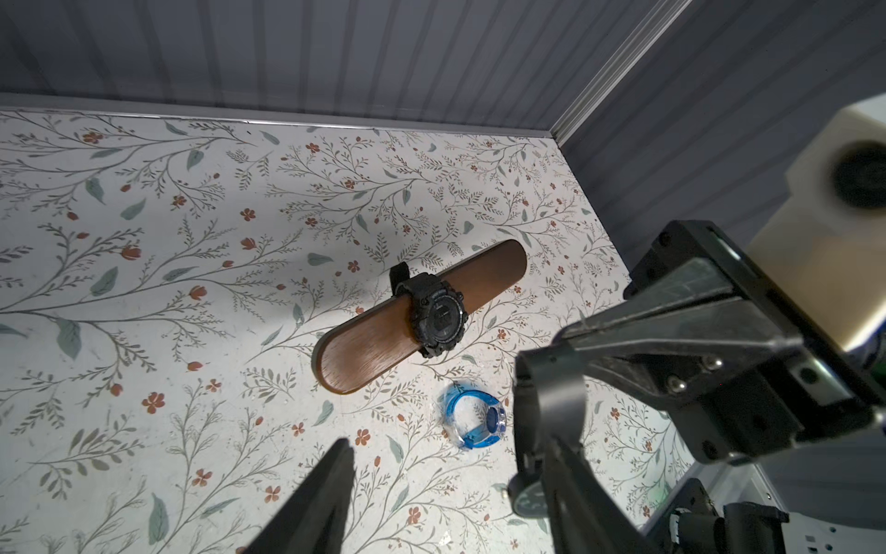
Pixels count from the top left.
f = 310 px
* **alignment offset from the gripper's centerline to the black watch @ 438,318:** Left: 0.1 inches; down: 2.3 inches.
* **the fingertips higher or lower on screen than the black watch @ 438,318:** Lower.
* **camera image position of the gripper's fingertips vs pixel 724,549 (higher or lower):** Higher.
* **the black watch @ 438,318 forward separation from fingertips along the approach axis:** 6.1 inches.
